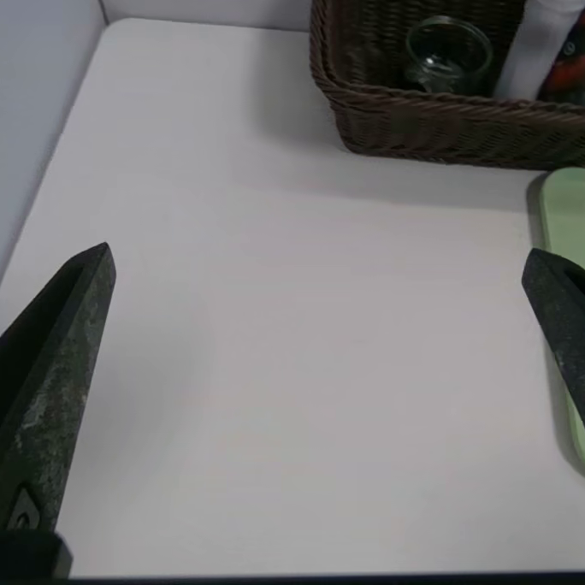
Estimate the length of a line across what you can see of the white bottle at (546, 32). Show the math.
Actual size: about 3.5 cm
Edges: (521, 21), (565, 41)
Size in pixels = sqrt((565 - 521)^2 + (41 - 21)^2) = 48 px
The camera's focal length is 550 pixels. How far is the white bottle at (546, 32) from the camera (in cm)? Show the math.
Depth = focal length * actual size / size in pixels = 550 * 3.5 / 48 = 40.1 cm
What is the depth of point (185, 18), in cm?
58.1
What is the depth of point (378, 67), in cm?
53.8
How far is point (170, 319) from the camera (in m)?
0.41
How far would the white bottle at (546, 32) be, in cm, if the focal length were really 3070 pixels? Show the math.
Depth = focal length * actual size / size in pixels = 3070 * 3.5 / 48 = 223.9 cm
